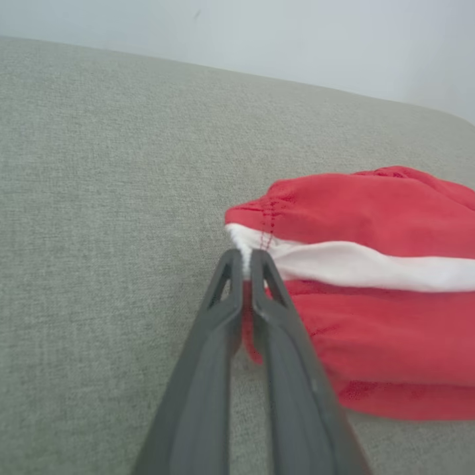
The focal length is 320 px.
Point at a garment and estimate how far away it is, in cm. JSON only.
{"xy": [405, 296], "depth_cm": 14.6}
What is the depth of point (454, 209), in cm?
17.6
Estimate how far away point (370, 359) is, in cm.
12.4
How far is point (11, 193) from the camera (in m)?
0.154
